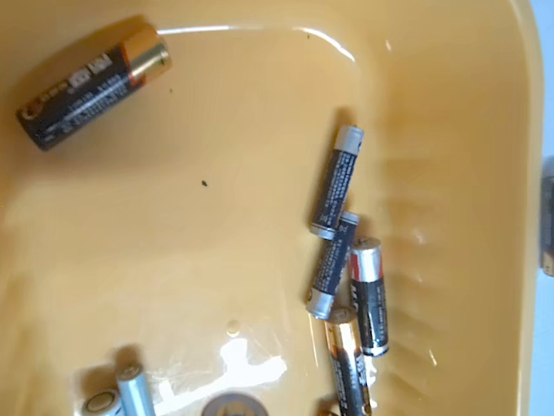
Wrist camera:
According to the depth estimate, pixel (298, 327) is 18.5 centimeters from the camera.
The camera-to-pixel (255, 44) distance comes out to 15.8 centimeters.
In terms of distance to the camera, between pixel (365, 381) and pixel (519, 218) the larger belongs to pixel (365, 381).
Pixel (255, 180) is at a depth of 16.7 centimeters.
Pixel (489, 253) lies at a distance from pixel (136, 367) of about 12.8 centimeters.
